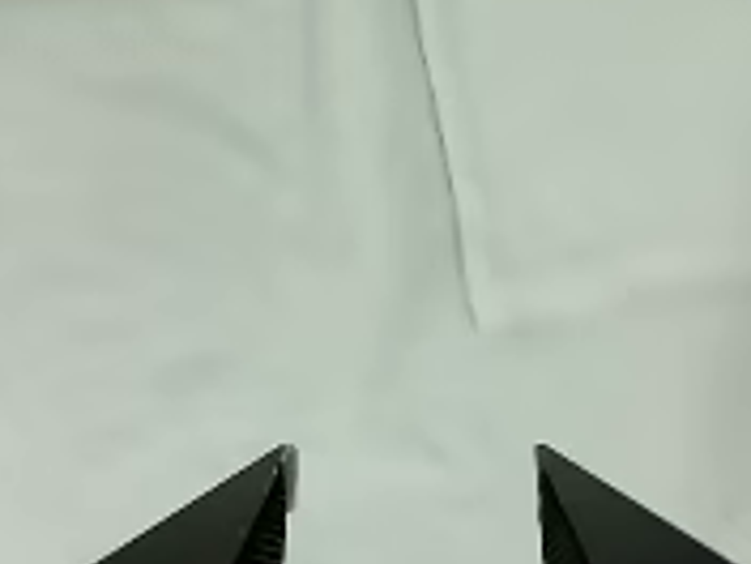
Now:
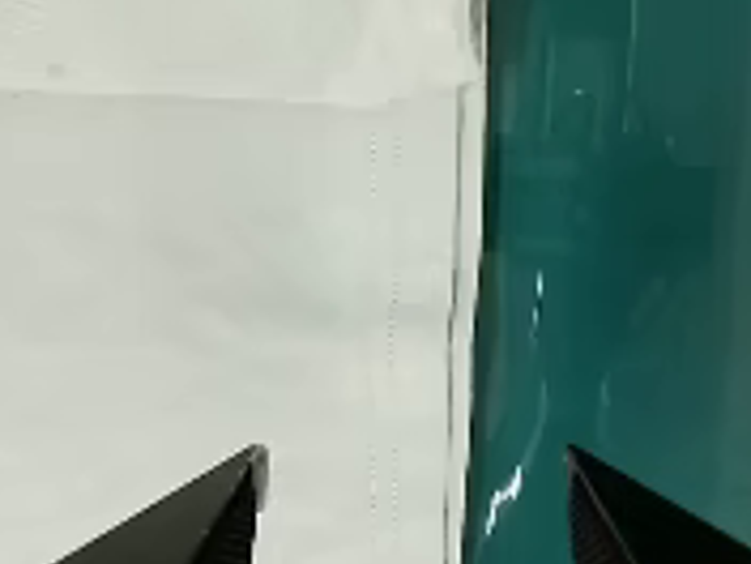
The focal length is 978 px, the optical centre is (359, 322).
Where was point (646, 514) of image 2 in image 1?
on the gripper
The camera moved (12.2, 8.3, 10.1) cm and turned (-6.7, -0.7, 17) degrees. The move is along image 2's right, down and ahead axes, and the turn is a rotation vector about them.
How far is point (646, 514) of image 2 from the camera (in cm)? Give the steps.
Same point in image 1: it moves with the camera, so can't triangulate
Depth ≈ 13.4 cm
